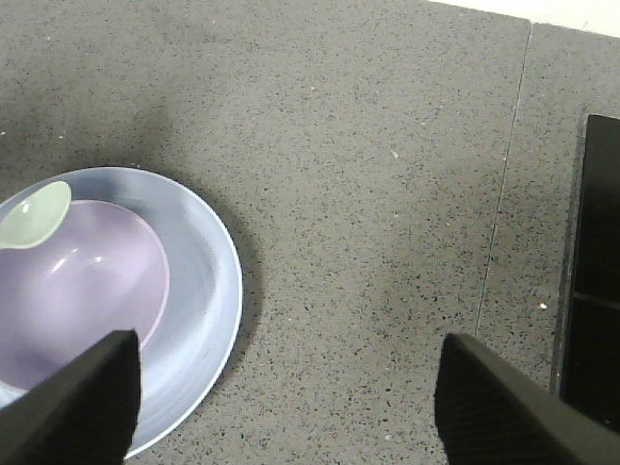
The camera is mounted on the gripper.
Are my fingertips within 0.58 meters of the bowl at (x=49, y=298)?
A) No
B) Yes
B) Yes
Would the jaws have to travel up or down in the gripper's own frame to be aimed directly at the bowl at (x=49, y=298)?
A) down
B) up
A) down
